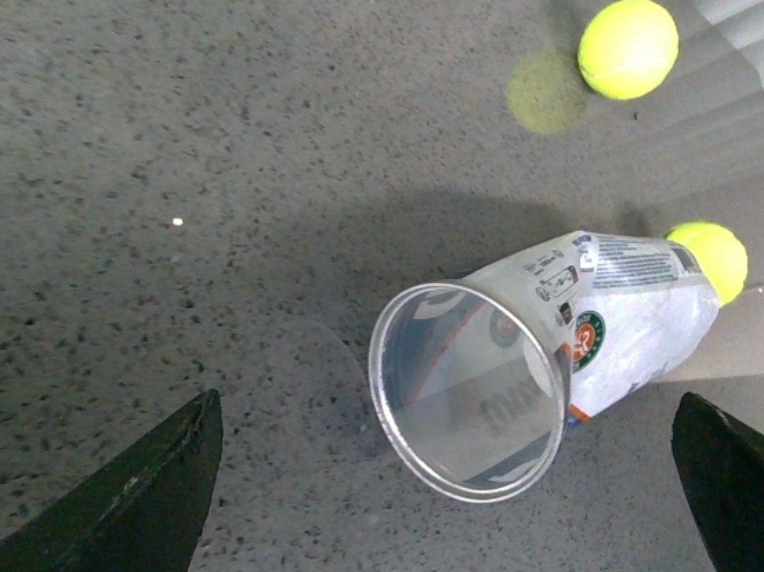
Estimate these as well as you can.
Prompt: Planning a pinch grasp on the ball located at (627,55): how wide is it (cm)?
Response: 6.6

Prompt: Could you estimate how far the ball located at (627,55) is from the camera (cm)?
Response: 37.6

